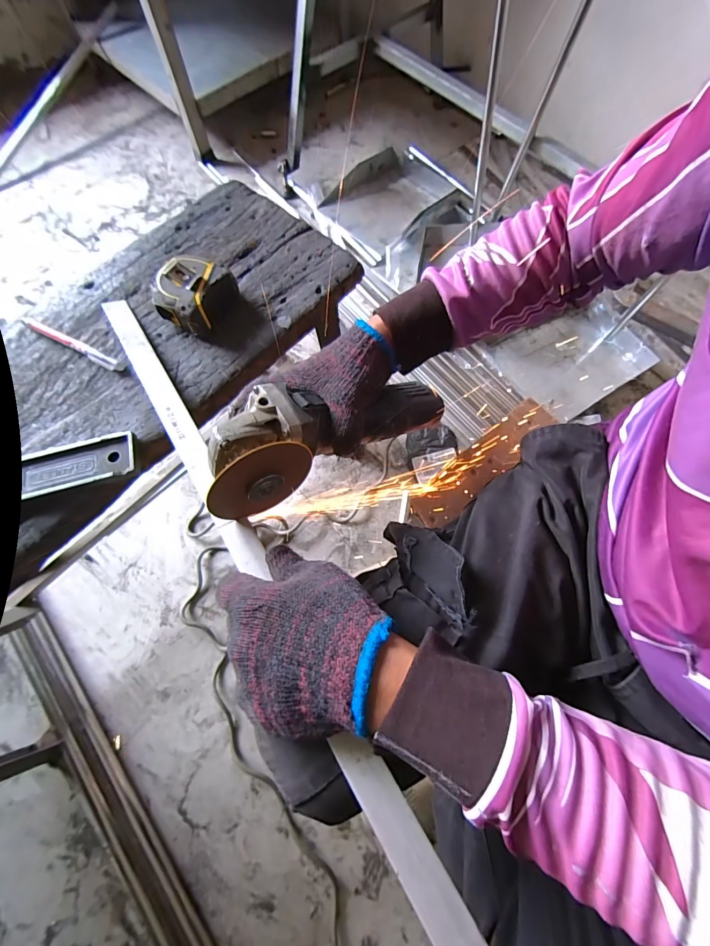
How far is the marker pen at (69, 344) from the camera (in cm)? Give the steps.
Edge pixels: (22, 319), (125, 371)
Actual size across the view ≈ 12.8 cm
Apparent size = √((125 − 22)² + (371 − 319)²) = 115 px
Focal length ≈ 370 px
Distance = focal length × actual size ÷ apparent size = 370 × 12.8 ÷ 115 = 41.2 cm
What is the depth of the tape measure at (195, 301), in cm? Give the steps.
Edge pixels: (159, 269), (228, 312)
Actual size across the view ≈ 9.2 cm
Apparent size = √((228 − 159)² + (312 − 269)²) = 81 px
Distance = focal length × actual size ÷ apparent size = 370 × 9.2 ÷ 81 = 42.0 cm
